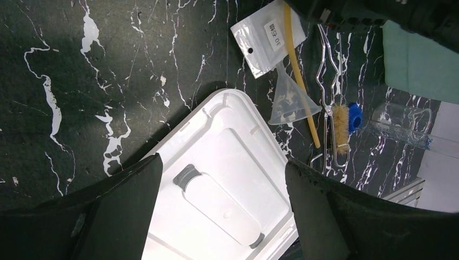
Putting the funnel into the spot the smooth white lid currently occupies means moving it which way in the image, right or left?
=> left
A tray lid slides in from the camera's right side. Which is hidden last: the funnel or the smooth white lid?
=> the smooth white lid
Suppose the picture is rotated 270 degrees clockwise. Is the blue cap at (356, 116) then in the top or bottom half?
=> top
If the camera were pointing due south, would the blue cap at (356, 116) be west or east of the white packet at (258, 32)?
=> west
